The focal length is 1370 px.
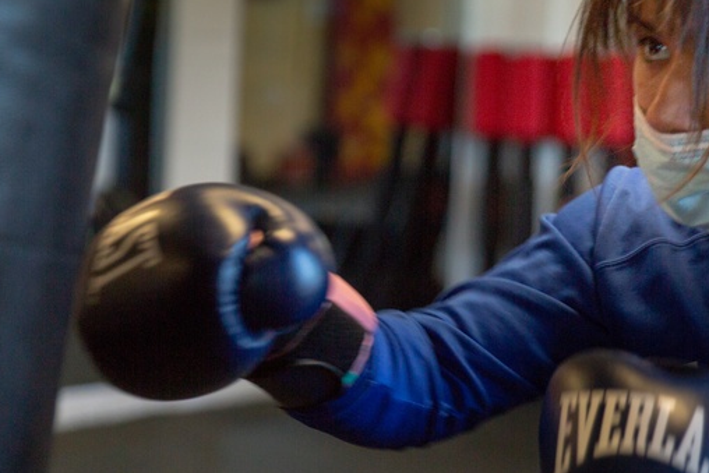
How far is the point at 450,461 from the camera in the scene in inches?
162

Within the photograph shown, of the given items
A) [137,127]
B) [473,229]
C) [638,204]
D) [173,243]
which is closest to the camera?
[173,243]

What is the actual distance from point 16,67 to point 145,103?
3.30 meters

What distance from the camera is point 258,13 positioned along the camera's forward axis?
457cm

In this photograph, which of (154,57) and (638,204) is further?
(154,57)

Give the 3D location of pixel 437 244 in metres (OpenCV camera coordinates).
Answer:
(0.30, 0.03, 5.01)

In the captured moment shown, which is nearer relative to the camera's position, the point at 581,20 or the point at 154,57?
the point at 581,20

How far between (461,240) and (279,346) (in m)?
4.01

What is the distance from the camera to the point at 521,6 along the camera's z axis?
5.06m

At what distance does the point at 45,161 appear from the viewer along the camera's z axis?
3.61 ft

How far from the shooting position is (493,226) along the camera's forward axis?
4.76 meters

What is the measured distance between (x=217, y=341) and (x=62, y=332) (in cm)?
19

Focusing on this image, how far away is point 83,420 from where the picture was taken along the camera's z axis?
4.30 meters

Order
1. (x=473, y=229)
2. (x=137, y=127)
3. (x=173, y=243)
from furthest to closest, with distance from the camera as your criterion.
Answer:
1. (x=473, y=229)
2. (x=137, y=127)
3. (x=173, y=243)

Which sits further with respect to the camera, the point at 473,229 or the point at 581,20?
the point at 473,229

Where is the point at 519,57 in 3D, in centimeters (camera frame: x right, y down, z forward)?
(52, -57, 436)

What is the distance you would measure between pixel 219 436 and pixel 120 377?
322 cm

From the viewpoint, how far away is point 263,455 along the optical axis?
4.05m

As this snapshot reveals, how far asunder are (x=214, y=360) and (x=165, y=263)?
8 centimetres

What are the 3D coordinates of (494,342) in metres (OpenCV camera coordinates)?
(0.13, 0.10, 1.28)

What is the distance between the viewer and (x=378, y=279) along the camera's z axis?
492 centimetres

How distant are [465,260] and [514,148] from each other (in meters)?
0.50

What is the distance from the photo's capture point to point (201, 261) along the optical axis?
3.43 ft
